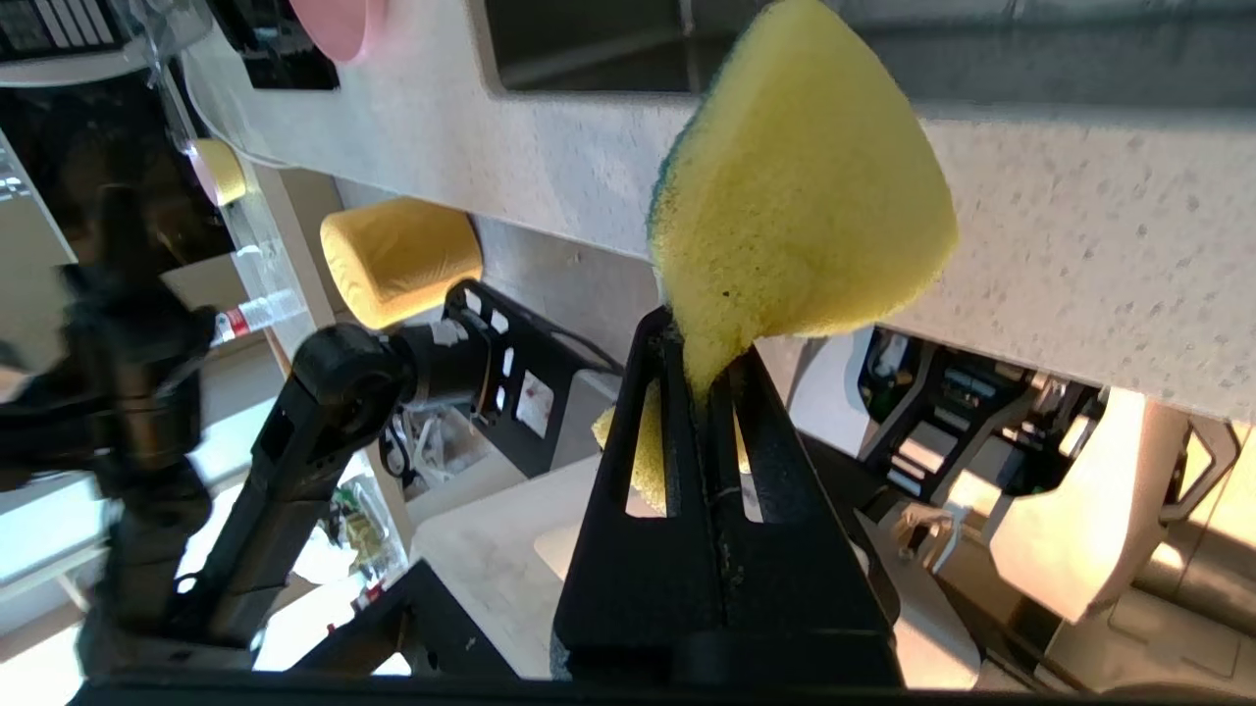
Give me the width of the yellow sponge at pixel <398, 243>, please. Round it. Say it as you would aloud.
Fifty-two centimetres

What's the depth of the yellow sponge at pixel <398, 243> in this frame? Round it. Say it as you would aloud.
Two hundred twenty-three centimetres

